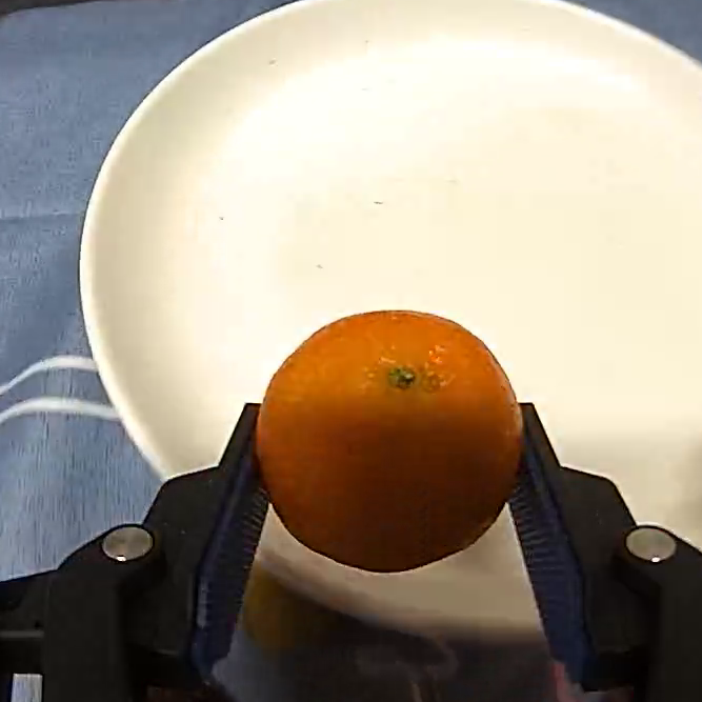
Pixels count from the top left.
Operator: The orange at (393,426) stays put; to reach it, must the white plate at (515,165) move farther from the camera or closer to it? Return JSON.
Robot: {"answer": "closer"}
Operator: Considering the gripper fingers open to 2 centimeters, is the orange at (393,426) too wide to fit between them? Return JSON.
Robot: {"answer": true}
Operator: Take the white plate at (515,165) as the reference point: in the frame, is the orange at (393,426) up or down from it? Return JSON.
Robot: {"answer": "down"}
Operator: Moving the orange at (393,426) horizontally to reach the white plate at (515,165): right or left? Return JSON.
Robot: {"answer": "right"}
